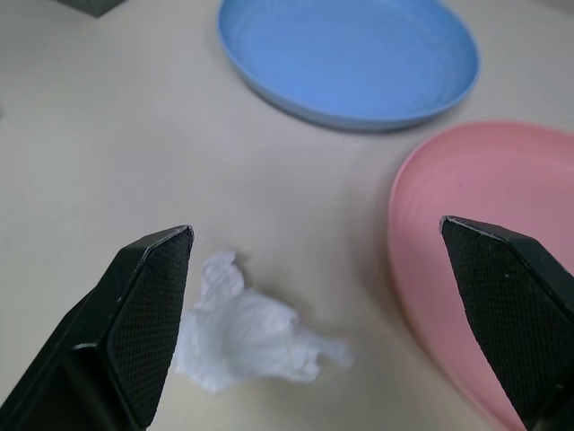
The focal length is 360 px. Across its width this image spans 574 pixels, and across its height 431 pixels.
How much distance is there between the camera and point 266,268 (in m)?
0.175

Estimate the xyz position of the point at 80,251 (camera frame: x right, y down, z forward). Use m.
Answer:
(-0.099, 0.019, 0.171)

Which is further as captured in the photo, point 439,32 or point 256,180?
point 439,32

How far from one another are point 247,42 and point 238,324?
0.206 meters

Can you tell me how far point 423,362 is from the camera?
157 mm

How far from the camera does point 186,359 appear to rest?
146 millimetres

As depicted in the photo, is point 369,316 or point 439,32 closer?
point 369,316

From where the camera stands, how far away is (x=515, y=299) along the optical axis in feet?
0.229

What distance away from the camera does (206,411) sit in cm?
13.8

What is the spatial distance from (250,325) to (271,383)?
25 millimetres

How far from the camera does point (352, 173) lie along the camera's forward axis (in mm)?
215

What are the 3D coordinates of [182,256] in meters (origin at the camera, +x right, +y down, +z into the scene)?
(-0.027, 0.011, 0.093)

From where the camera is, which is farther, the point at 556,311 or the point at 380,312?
the point at 380,312

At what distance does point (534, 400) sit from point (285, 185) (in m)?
0.157

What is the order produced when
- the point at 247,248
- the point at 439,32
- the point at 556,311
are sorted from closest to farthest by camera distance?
1. the point at 556,311
2. the point at 247,248
3. the point at 439,32

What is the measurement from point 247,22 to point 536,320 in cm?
27.9

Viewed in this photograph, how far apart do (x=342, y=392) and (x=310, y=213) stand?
91 millimetres

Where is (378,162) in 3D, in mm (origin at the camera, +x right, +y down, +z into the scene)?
(60, -32, 222)

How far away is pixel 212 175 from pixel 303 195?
0.177ft

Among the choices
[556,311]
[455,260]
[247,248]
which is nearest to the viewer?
[556,311]

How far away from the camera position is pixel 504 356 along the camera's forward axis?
2.87 inches

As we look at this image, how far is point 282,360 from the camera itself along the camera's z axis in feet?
0.492

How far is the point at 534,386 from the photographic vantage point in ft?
0.212
